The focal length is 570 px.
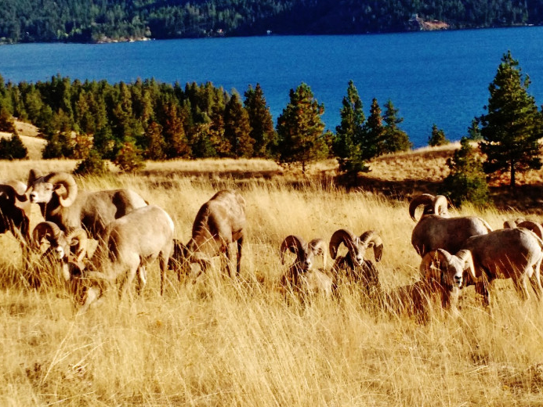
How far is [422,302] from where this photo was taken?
20.5 feet

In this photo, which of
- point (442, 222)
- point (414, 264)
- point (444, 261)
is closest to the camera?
point (444, 261)

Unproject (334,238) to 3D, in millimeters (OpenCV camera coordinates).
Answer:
(812, 452, 7323)

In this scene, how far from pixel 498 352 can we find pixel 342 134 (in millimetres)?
32928

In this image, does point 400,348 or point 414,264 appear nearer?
point 400,348

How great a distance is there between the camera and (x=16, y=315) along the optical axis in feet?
20.6

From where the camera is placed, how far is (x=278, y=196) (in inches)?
564

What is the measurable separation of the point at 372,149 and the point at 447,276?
3607 cm

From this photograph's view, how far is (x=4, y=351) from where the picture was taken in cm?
519

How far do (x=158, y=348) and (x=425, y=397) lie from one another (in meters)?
2.42

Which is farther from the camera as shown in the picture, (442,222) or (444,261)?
(442,222)

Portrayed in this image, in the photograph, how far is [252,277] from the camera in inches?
283

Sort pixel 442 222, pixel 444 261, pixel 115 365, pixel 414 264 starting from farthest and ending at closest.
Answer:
1. pixel 414 264
2. pixel 442 222
3. pixel 444 261
4. pixel 115 365

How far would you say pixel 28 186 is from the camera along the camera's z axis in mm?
8070

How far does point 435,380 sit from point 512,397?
2.04 ft

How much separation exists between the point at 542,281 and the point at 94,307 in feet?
17.1

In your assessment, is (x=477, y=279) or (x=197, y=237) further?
(x=197, y=237)

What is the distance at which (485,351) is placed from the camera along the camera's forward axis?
5414 mm

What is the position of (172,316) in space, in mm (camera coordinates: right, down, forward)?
(-1048, 1202, 6006)

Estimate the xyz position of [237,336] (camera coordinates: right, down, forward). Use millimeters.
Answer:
(-323, 1243, 5294)

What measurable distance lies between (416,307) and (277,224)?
5.37 metres

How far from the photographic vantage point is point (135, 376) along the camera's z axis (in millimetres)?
4827

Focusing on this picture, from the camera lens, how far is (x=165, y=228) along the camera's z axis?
23.9ft
